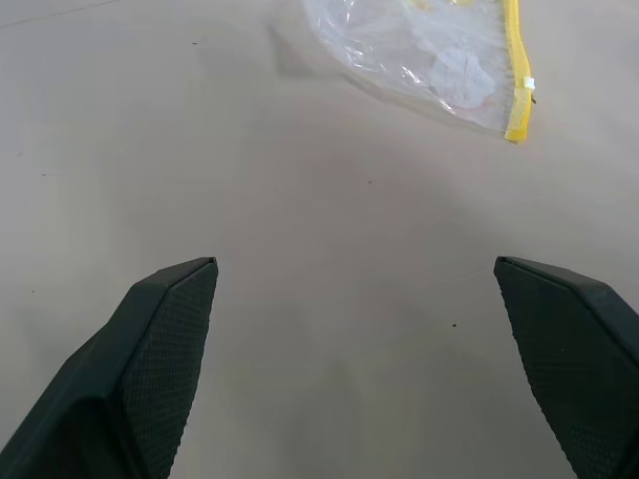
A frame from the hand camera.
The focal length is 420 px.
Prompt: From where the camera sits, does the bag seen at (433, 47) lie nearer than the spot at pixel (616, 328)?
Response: No

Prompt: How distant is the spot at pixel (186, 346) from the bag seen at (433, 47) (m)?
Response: Roughly 0.252 metres in a straight line.

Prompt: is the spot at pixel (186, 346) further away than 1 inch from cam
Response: Yes

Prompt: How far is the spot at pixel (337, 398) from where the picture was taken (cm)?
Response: 12.4 centimetres from the camera.

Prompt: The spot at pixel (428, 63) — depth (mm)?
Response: Its depth is about 252 millimetres.

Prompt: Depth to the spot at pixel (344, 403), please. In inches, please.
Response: The camera is 4.9 inches from the spot at pixel (344, 403).

